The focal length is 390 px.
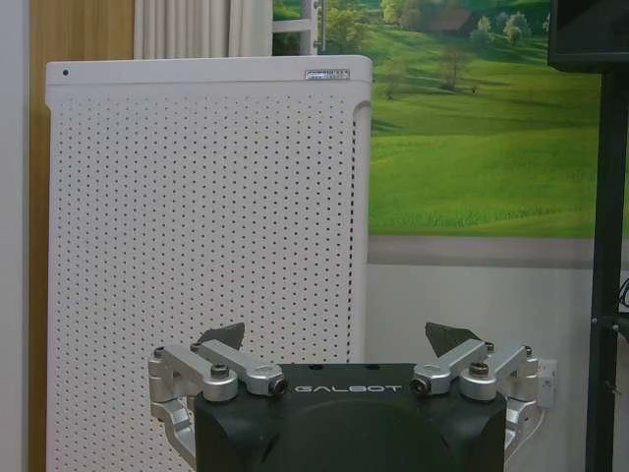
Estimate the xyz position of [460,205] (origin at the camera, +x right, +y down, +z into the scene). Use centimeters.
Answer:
(40.6, -10.5, 108.3)

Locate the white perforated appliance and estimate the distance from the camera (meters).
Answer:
[205, 256], 0.623 meters

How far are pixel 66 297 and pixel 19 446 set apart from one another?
312mm

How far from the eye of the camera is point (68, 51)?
0.79 m

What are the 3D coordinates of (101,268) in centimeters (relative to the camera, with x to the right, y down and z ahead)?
(-35.6, 4.4, 64.1)

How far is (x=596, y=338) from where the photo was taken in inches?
36.51

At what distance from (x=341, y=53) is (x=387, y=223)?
0.50 metres

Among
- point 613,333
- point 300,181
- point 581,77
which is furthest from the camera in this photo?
point 581,77

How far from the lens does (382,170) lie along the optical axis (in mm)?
1104

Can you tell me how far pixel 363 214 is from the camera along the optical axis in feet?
1.99

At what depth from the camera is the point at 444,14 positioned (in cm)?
107.0

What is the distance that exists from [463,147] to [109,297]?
94.2 centimetres

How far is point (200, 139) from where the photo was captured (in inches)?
24.37

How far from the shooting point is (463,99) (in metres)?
1.07

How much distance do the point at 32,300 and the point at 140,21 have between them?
2.456 ft

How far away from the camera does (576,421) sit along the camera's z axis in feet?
3.49

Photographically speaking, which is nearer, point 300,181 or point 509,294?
point 300,181

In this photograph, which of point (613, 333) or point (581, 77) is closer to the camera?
point (613, 333)
